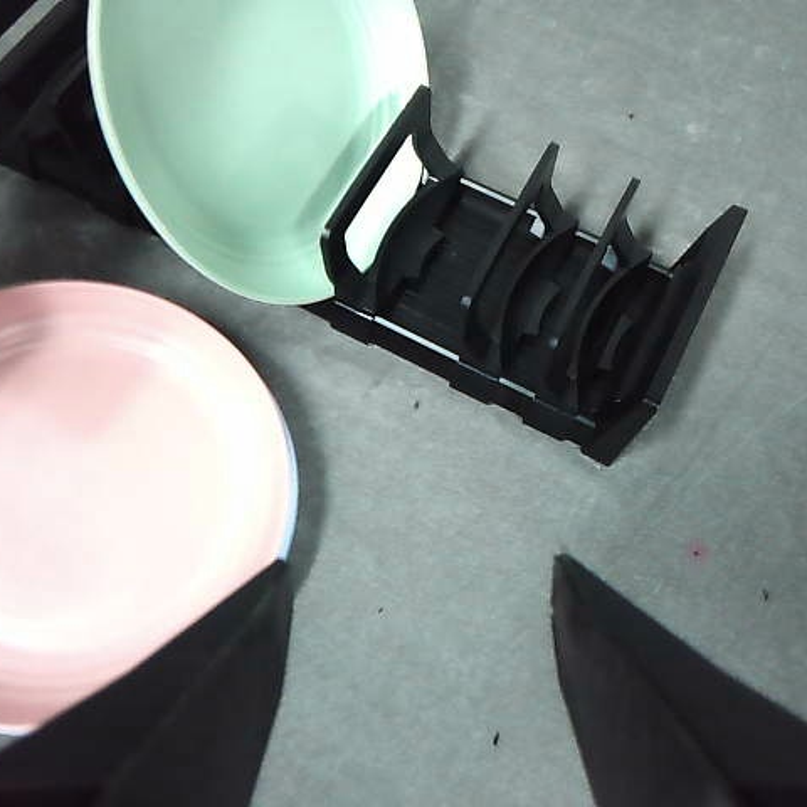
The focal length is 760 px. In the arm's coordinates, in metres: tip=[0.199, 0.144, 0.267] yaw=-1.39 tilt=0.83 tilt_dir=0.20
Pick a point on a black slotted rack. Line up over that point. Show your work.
Black slotted rack: at (540, 320)
Where the gripper would land: (427, 705)
Gap right in the picture ≈ 0.060 m
Gap up in the picture ≈ 0.191 m
Picture right, in the arm's axes = (cos(yaw), sin(yaw)) = (cos(-1.39), sin(-1.39)) = (0.180, -0.984)
Picture up, in the arm's axes = (-sin(yaw), cos(yaw)) = (0.984, 0.180)
Move = gap right × picture right + gap up × picture up = 0.060 × (0.180, -0.984) + 0.191 × (0.984, 0.180) = (0.199, -0.025) m
New position = tip + move = (0.199, 0.144) + (0.199, -0.025) = (0.398, 0.119) m
Length of the move = √(0.199² + (-0.025)²) = 0.201 m
Already lined up (within 0.02 m)? 0.201 ≥ 0.02, so no
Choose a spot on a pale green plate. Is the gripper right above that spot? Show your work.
Pale green plate: at (253, 135)
Where the gripper would land: (427, 705)
Gap right in the picture ≈ -0.086 m
Gap up in the picture ≈ 0.256 m
Picture right, in the arm's axes = (cos(yaw), sin(yaw)) = (cos(-1.39), sin(-1.39)) = (0.180, -0.984)
Picture up, in the arm's axes = (-sin(yaw), cos(yaw)) = (0.984, 0.180)
Move = gap right × picture right + gap up × picture up = -0.086 × (0.180, -0.984) + 0.256 × (0.984, 0.180) = (0.236, 0.131) m
New position = tip + move = (0.199, 0.144) + (0.236, 0.131) = (0.435, 0.275) m
Length of the move = √(0.236² + 0.131²) = 0.270 m
Lined up (within 0.02 m)? 0.270 ≥ 0.02, so no
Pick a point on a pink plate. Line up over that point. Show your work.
Pink plate: at (68, 505)
Where the gripper would land: (427, 705)
Gap right in the picture ≈ -0.171 m
Gap up in the picture ≈ 0.086 m
Picture right, in the arm's axes = (cos(yaw), sin(yaw)) = (cos(-1.39), sin(-1.39)) = (0.180, -0.984)
Picture up, in the arm's axes = (-sin(yaw), cos(yaw)) = (0.984, 0.180)
Move = gap right × picture right + gap up × picture up = -0.171 × (0.180, -0.984) + 0.086 × (0.984, 0.180) = (0.054, 0.184) m
New position = tip + move = (0.199, 0.144) + (0.054, 0.184) = (0.253, 0.328) m
Length of the move = √(0.054² + 0.184²) = 0.192 m
Already lined up (within 0.02 m)? 0.192 ≥ 0.02, so no
